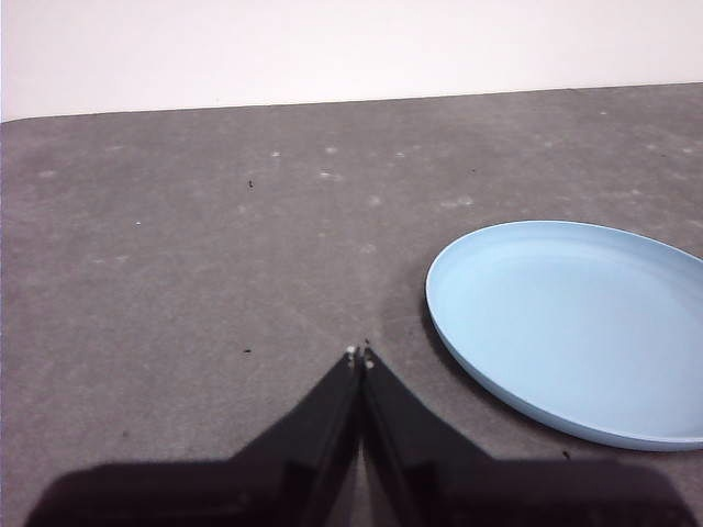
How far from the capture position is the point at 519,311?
32.9 centimetres

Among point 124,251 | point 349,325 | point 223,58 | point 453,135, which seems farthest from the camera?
point 223,58

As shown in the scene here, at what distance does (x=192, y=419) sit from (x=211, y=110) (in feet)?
1.808

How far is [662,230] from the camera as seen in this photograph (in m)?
0.433

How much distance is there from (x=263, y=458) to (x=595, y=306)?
1.008ft

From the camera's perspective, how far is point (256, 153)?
0.573 metres

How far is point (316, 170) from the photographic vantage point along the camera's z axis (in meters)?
0.535

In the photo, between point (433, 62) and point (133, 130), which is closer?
point (133, 130)

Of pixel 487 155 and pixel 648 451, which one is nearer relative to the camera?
pixel 648 451

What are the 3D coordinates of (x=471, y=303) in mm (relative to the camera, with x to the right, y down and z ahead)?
(75, 26, 335)

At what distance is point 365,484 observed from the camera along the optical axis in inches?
9.08

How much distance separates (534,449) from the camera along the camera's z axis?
246 millimetres

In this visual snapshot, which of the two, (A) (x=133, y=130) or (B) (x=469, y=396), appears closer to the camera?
(B) (x=469, y=396)

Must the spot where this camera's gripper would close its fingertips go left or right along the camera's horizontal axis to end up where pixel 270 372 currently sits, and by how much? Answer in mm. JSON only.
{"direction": "left", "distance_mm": 52}

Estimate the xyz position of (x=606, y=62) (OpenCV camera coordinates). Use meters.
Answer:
(0.395, -0.324, 0.803)

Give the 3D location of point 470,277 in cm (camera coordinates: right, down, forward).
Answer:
(7.9, 0.9, 35.4)

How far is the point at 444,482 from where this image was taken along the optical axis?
5.4cm

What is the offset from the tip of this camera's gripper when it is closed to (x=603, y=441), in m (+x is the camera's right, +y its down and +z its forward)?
(0.111, 0.052, 0.107)

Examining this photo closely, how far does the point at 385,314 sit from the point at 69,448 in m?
0.190

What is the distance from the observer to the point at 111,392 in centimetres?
27.4

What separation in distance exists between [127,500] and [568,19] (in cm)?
86.7

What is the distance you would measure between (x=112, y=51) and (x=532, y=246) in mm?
584

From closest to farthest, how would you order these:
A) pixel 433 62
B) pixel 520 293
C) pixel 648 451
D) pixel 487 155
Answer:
pixel 648 451 → pixel 520 293 → pixel 487 155 → pixel 433 62

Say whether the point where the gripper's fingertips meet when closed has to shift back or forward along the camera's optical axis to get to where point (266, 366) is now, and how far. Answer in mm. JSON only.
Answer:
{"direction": "forward", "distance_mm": 169}

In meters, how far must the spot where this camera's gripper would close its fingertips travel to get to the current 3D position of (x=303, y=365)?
0.175

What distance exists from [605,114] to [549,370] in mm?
548

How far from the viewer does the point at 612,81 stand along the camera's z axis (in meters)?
0.824
